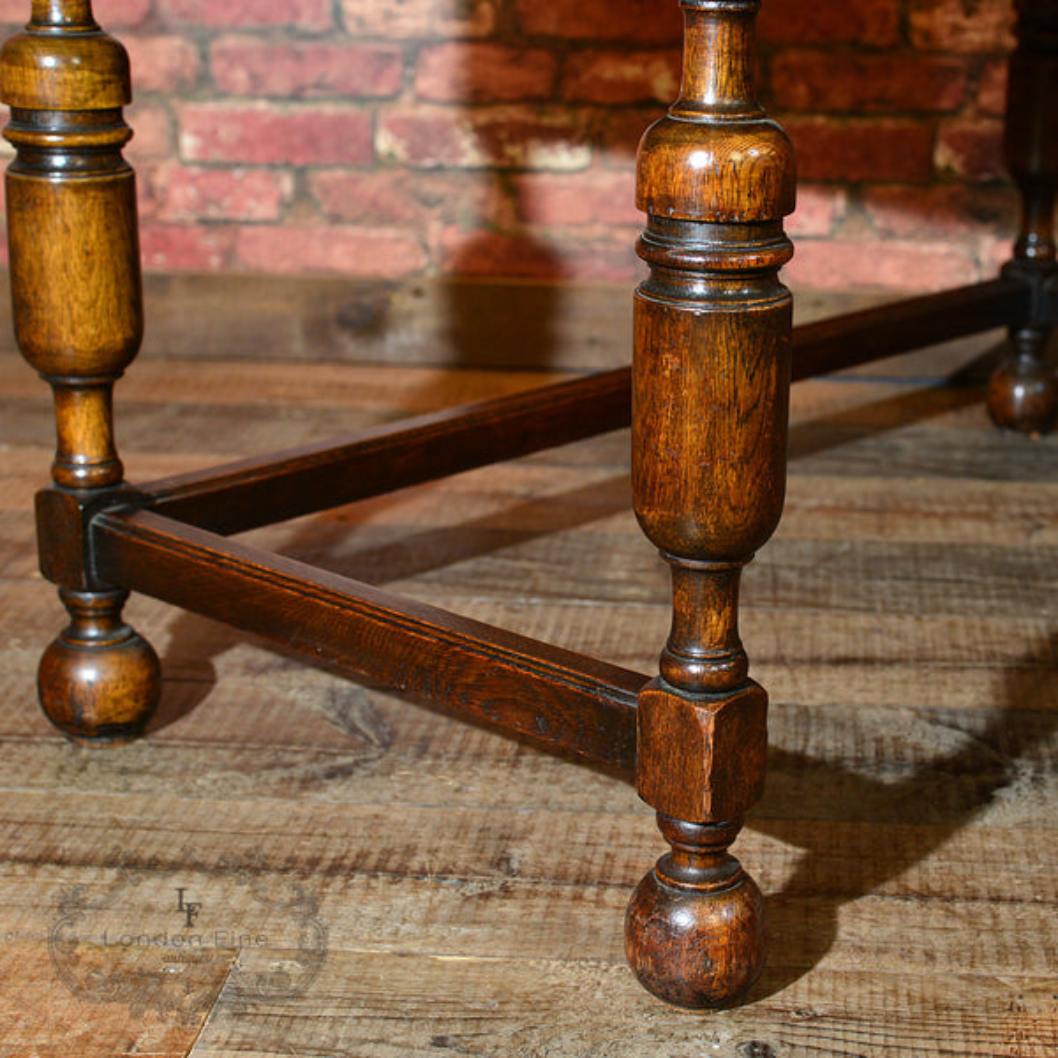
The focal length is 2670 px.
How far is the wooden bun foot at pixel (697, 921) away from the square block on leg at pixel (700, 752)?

0.3 ft

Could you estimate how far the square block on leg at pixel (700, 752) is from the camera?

4.2 ft

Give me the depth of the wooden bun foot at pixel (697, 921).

4.2 ft

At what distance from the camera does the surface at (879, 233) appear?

8.1 ft

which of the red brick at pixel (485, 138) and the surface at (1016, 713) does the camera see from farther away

the red brick at pixel (485, 138)

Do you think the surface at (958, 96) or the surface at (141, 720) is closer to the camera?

the surface at (141, 720)

